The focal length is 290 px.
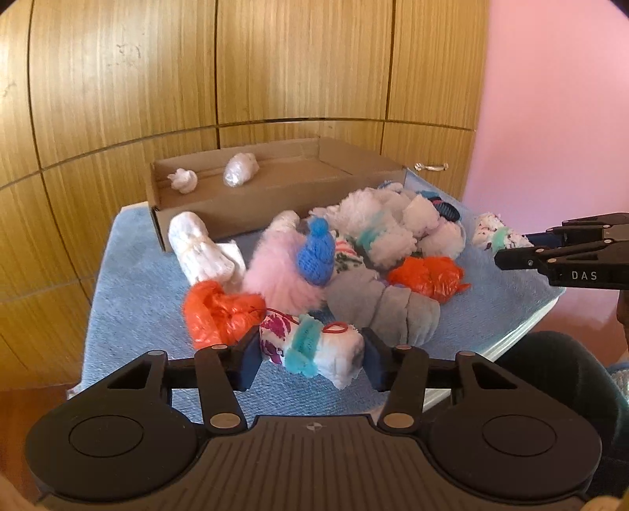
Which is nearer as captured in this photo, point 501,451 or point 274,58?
point 501,451

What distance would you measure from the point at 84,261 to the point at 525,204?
999mm

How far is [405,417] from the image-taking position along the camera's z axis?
2.39 inches

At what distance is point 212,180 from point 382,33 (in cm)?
43.3

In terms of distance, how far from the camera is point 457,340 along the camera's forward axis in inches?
7.75

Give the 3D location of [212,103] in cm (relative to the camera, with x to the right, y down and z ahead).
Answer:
(-17.0, -26.2, 39.7)

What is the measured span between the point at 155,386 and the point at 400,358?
7.9 centimetres

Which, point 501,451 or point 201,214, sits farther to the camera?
point 201,214

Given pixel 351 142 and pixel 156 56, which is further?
pixel 351 142

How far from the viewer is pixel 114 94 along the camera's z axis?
31.1 cm

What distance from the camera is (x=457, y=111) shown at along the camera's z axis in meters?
0.617

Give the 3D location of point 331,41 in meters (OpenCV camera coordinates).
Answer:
(0.023, -0.400, 0.411)

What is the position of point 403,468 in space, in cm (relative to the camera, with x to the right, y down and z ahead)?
(1.6, 3.9, 4.5)

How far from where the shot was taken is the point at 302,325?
0.412 feet

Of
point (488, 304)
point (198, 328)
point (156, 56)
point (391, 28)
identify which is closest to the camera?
point (198, 328)

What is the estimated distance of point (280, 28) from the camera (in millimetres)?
364

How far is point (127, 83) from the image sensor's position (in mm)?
311

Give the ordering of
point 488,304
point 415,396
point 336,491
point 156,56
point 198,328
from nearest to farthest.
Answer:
1. point 336,491
2. point 415,396
3. point 198,328
4. point 488,304
5. point 156,56

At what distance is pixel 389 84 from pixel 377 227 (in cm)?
43.9

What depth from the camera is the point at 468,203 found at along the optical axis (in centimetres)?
77.9

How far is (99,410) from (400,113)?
666 mm

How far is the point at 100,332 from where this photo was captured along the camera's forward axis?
18.0cm

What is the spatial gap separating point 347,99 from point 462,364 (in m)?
0.539
